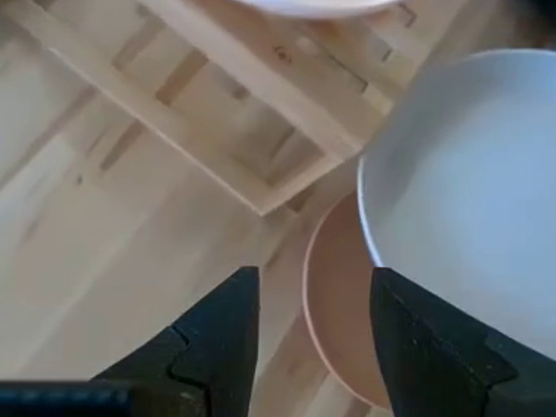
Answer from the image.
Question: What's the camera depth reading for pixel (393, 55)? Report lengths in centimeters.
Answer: 23.7 centimetres

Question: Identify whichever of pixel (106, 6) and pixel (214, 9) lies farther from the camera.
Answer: pixel (106, 6)

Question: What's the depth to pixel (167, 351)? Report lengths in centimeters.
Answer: 6.5 centimetres

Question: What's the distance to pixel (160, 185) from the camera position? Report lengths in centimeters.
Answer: 35.7 centimetres

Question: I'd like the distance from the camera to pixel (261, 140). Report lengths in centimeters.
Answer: 39.1 centimetres

